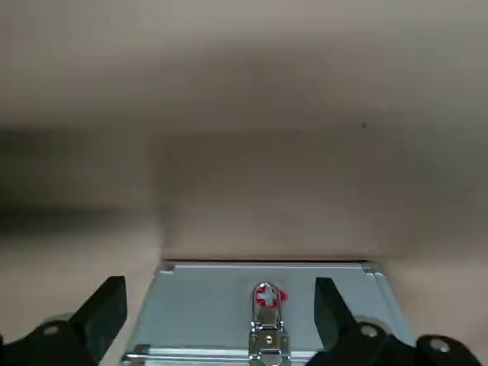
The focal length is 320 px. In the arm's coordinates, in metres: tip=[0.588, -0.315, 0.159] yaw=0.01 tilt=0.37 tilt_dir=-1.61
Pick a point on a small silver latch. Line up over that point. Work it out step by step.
Small silver latch: at (268, 336)
Where the gripper would land: (237, 149)
Error right in the picture ~ 0.029 m
Error up in the picture ~ -0.125 m
Picture right, in the arm's axes = (cos(yaw), sin(yaw)) = (cos(0.01), sin(0.01)) = (1.000, 0.010)
Picture up, in the arm's axes = (-sin(yaw), cos(yaw)) = (-0.010, 1.000)
Move = error right * picture right + error up * picture up = 0.029 * (1.000, 0.010) + (-0.125) * (-0.010, 1.000) = (0.030, -0.125) m
Goal = tip + move = (0.588, -0.315) + (0.030, -0.125) = (0.618, -0.440) m
Length of the move = sqrt(0.030**2 + (-0.125)**2) = 0.129 m
Lined up before moving (within 0.02 m)? 0.129 >= 0.02, so no
